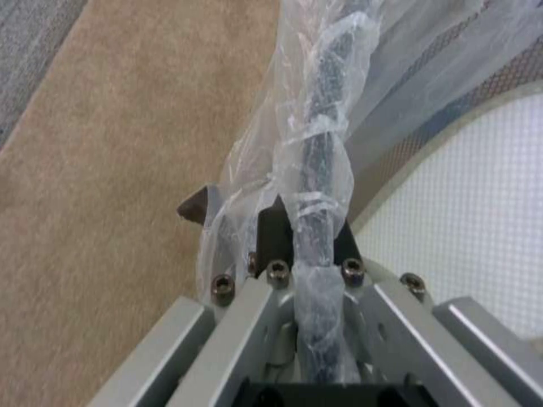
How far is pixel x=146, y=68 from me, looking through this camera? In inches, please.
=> I'd estimate 18.6 in.
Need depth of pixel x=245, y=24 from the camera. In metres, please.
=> Pixel x=245, y=24 sits about 0.557 m away.
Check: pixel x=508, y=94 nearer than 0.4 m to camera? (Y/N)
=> Y
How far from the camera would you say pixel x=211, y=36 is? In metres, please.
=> Depth: 0.528 m.
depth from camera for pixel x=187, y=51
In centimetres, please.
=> The camera is 50.4 cm from pixel x=187, y=51.
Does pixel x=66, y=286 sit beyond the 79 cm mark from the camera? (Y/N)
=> N
